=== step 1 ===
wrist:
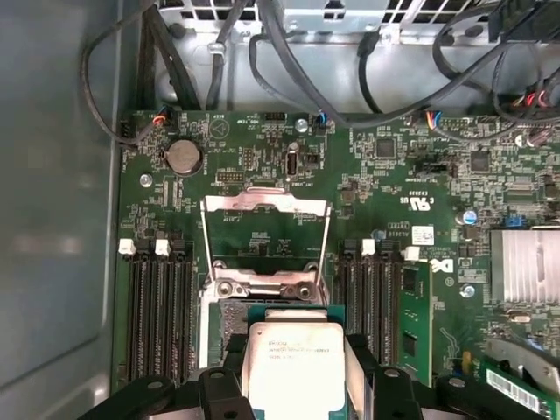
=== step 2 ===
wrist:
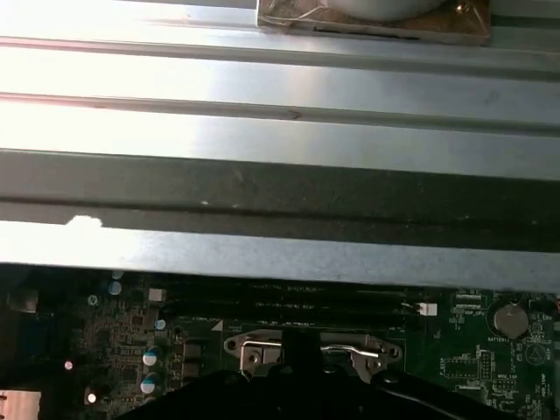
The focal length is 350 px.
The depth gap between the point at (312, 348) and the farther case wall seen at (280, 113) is 10.7 centimeters.
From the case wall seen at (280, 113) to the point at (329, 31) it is 6.7 centimeters.
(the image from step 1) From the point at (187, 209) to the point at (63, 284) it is 7.6 centimeters.
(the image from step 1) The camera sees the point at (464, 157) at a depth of 21.1 centimeters.
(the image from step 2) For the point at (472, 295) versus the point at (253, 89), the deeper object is the point at (253, 89).
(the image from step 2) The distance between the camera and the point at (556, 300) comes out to 20.0 centimeters.
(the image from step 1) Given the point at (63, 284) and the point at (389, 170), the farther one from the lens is the point at (389, 170).
